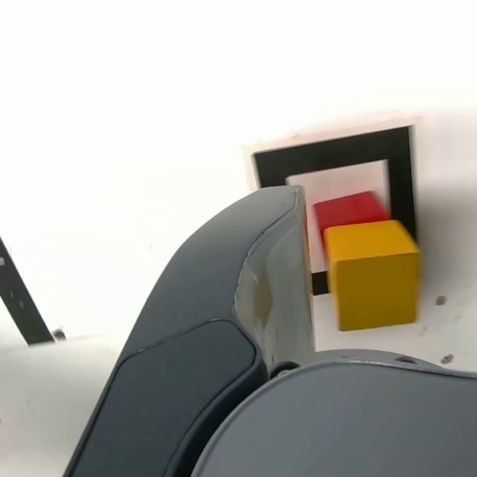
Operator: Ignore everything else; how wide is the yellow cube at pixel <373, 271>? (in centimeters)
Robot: approximately 4.4 centimeters
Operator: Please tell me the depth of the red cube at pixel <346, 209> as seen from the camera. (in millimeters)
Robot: approximately 244 millimeters
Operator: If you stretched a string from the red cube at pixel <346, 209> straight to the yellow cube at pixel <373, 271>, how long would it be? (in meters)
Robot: approximately 0.058 meters
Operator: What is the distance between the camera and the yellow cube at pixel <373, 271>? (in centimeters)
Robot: approximately 19.7 centimeters
